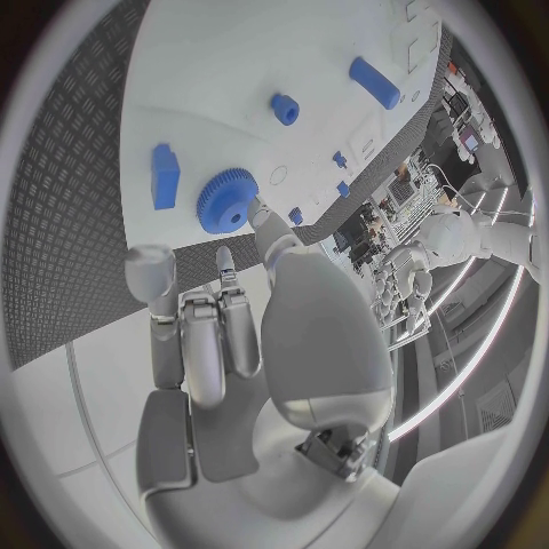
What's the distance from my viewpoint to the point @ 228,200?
Maybe 4.7 inches.
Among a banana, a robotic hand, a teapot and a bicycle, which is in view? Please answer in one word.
Hand
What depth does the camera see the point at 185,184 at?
It's about 3.7 inches away.
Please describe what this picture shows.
A fisheye view shows a grey and white robotic hand reaching towards several blue parts on a white surface, with robotic equipment and curved strips of light in the background.
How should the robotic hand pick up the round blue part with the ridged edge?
It should grip the part gently by opposite sides of its ridged rim and lift it straight up.
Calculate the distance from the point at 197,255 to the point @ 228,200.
Around 4.0 inches, point to point.
